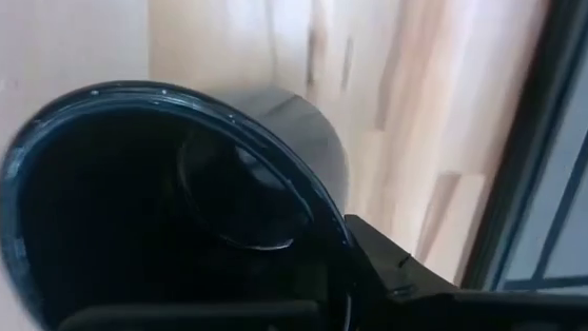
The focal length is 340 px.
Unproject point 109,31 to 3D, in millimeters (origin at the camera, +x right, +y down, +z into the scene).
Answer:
(-84, -61, 154)

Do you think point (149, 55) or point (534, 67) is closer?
point (149, 55)

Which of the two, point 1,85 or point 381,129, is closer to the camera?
point 1,85

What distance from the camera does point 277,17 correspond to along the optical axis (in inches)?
6.75

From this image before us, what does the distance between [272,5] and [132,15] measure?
0.065 metres

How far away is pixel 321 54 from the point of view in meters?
0.183

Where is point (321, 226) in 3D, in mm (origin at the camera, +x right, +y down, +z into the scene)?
(7, 15, 86)

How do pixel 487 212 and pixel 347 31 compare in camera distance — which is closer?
pixel 347 31

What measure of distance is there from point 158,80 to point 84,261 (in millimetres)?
90

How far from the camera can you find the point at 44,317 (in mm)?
101

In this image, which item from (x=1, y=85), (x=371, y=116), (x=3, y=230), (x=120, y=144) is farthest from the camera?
(x=371, y=116)

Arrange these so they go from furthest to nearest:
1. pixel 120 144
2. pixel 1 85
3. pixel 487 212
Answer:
pixel 487 212 > pixel 1 85 > pixel 120 144

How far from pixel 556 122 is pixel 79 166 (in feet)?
0.874

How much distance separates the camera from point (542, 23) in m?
0.212

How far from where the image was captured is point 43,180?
9.7cm

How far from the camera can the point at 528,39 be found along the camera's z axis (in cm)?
21.3

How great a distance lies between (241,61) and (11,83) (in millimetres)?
103

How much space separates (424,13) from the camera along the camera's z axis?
0.191 metres

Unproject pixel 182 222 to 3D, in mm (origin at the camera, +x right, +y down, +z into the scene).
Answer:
(-52, 27, 158)

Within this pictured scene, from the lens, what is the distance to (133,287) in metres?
0.127

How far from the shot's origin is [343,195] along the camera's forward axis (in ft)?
0.701

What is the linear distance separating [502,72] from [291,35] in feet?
0.461

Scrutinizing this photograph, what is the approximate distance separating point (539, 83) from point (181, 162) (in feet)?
0.733
